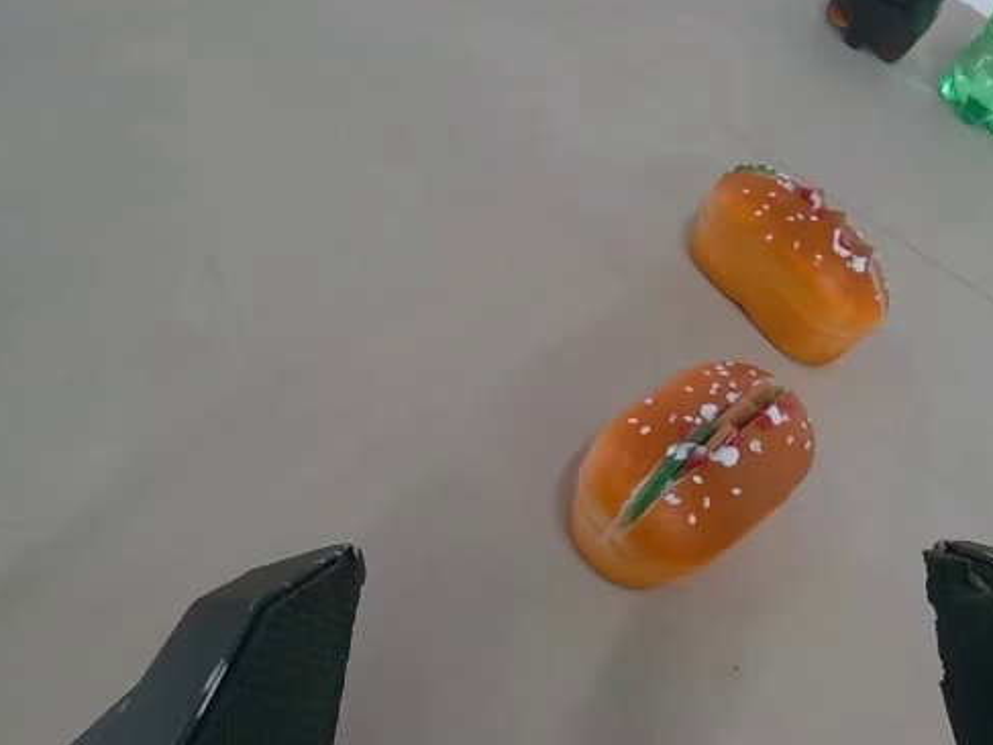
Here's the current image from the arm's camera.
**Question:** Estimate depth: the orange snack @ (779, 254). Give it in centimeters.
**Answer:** 25.7

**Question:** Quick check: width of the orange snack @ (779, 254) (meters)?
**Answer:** 0.043

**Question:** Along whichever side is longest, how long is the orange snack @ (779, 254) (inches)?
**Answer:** 2.8

